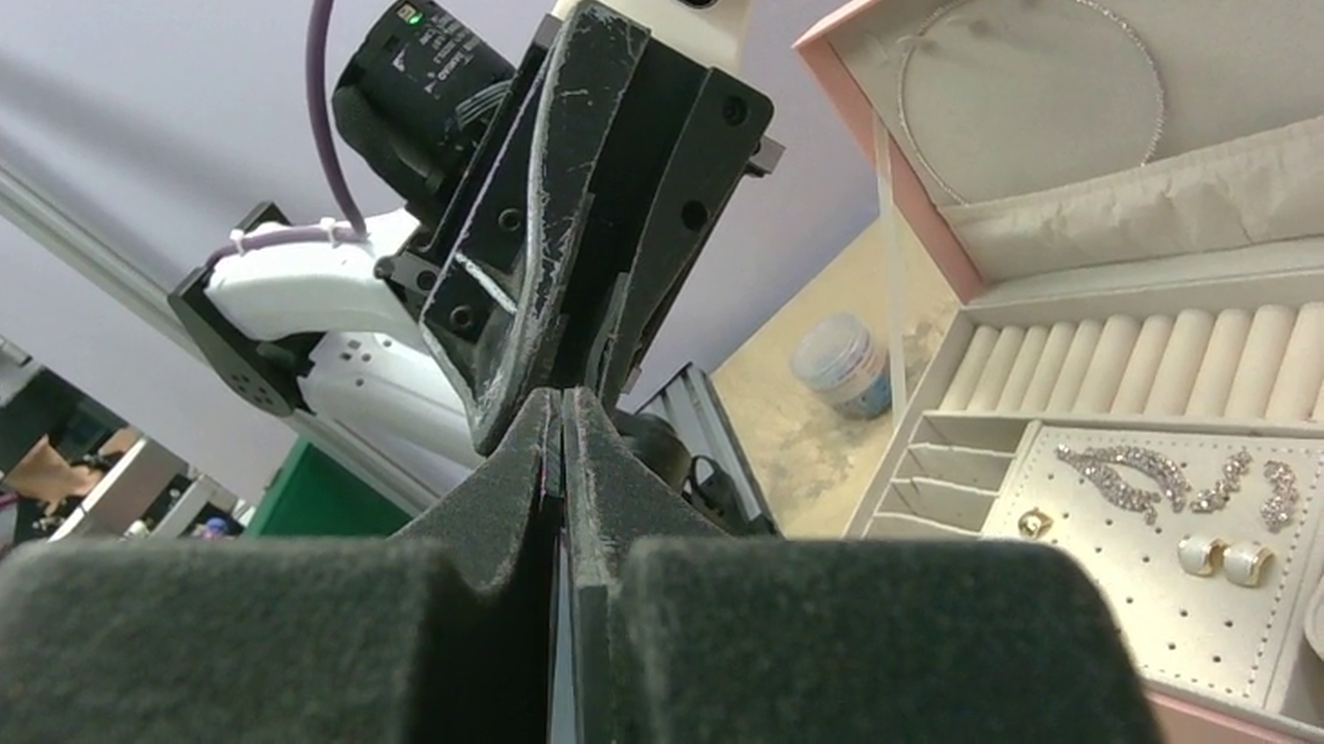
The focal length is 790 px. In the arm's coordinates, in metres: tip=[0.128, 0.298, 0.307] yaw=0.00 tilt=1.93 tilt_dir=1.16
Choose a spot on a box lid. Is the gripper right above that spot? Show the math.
Box lid: pixel (1081, 62)
Spot straight below the gripper: below the picture
Gap right in the picture ≈ 0.183 m
Gap up in the picture ≈ 0.195 m
Picture right, in the arm's axes = (cos(yaw), sin(yaw)) = (cos(0.00), sin(0.00)) = (1.000, 0.000)
Picture up, in the arm's axes = (-sin(yaw), cos(yaw)) = (0.000, 1.000)
Move = gap right · picture right + gap up · picture up = 0.183 · (1.000, 0.000) + 0.195 · (0.000, 1.000) = (0.183, 0.195) m
Goal = tip + move = (0.128, 0.298) + (0.183, 0.195) = (0.311, 0.493) m
Distance to move = √(0.183² + 0.195²) = 0.267 m
Lined up (within 0.02 m)? 0.267 ≥ 0.02, so no
